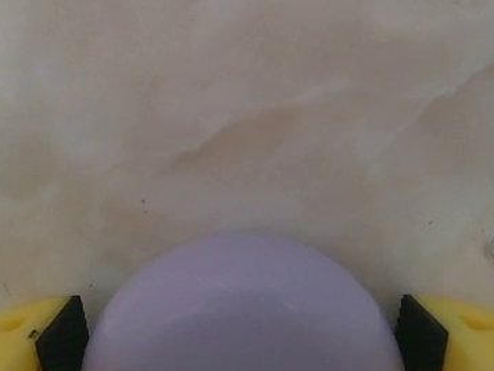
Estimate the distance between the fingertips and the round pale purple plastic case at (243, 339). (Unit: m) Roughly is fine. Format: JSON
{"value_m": 0.02}
